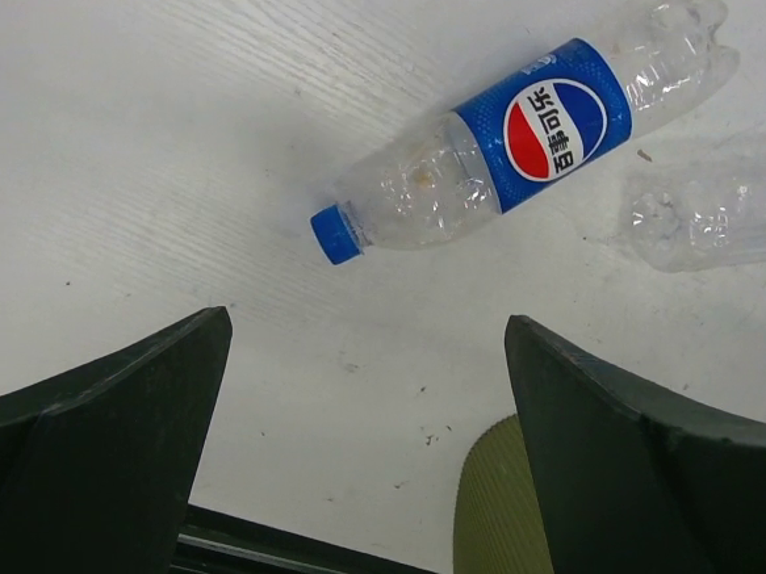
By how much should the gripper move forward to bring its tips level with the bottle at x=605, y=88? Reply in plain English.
Counting only the direction the gripper points, the bottle at x=605, y=88 is ahead of the jaw tips by 145 millimeters.
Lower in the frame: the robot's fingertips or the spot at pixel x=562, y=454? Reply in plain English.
The spot at pixel x=562, y=454 is lower in the frame.
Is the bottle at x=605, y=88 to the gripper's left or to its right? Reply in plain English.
Horizontally, the bottle at x=605, y=88 is offset from the gripper to the right.
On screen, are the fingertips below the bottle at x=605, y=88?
Yes.
